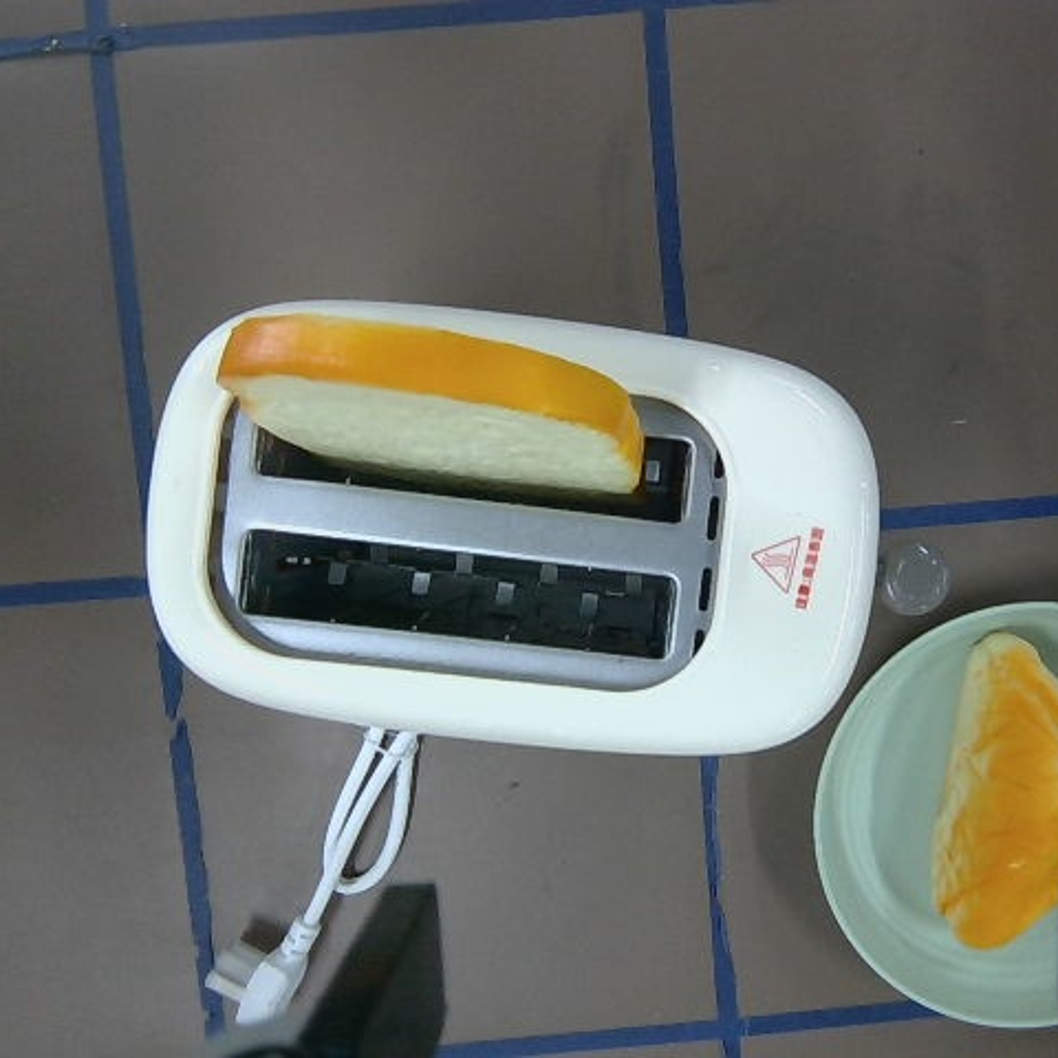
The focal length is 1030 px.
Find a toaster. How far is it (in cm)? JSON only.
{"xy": [686, 616], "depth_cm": 31.5}
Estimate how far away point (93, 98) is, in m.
0.452
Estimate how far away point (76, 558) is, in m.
0.469
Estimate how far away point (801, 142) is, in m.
0.463
